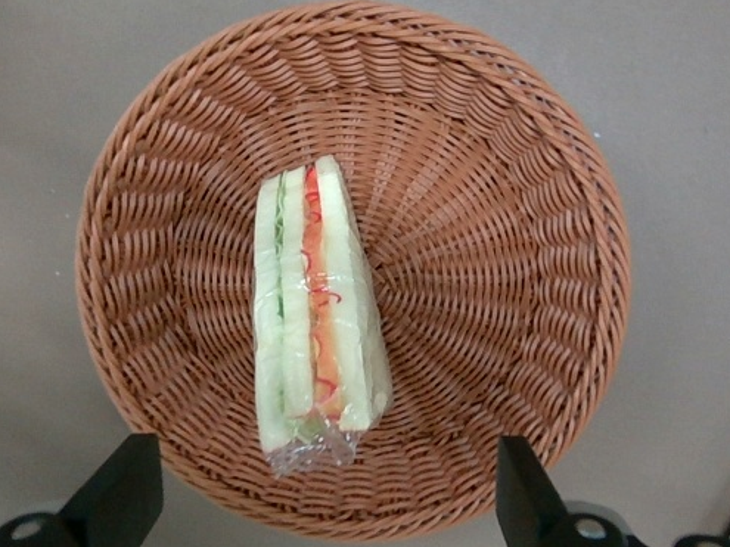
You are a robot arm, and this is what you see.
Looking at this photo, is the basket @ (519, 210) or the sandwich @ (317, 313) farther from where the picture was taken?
the basket
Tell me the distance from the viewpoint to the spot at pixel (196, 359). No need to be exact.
0.36 m
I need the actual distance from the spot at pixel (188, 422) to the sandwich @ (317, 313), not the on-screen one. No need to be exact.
0.14 m
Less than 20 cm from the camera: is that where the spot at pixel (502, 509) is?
yes
